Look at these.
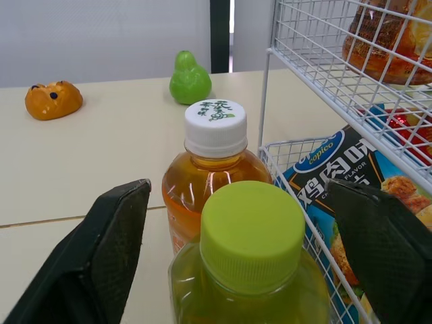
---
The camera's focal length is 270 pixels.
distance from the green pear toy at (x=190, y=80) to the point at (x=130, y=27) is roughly 34.1 centimetres
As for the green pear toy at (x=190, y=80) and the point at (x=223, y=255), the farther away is the green pear toy at (x=190, y=80).
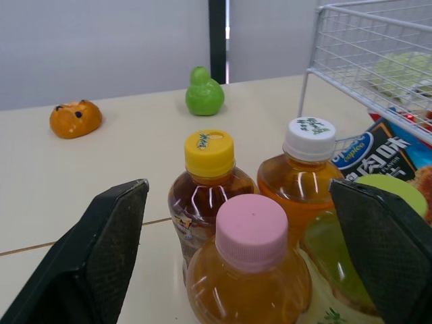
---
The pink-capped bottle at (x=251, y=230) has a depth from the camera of 10.8 centimetres.
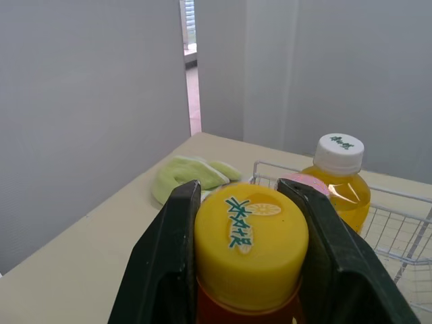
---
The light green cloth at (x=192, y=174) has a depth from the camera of 59.7 centimetres.
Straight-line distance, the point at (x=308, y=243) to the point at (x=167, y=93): 90.9 centimetres.
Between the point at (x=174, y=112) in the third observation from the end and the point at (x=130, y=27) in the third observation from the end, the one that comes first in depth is the point at (x=174, y=112) in the third observation from the end.
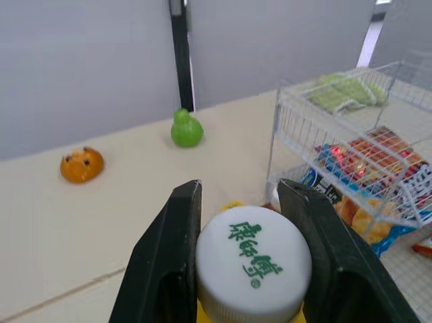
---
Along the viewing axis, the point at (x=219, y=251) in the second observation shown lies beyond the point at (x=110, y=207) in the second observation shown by 4.8 centimetres.
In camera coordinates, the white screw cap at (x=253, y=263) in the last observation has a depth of 6.7 centimetres.
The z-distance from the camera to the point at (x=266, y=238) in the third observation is 6.6 centimetres.
